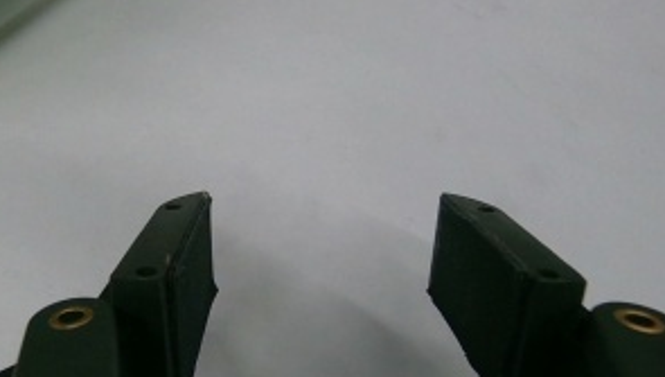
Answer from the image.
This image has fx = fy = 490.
I'm trying to tell which is farther from the camera, pixel <515, 28> or pixel <659, 143>. -> Pixel <515, 28>
Can you see whether pixel <533, 68> or pixel <382, 258> is farther from the camera? -> Pixel <533, 68>
From where this photo was taken, how far away is pixel <258, 292>? -> 11.7 cm
Quick one: depth of pixel <104, 183>? -> 12.7 cm
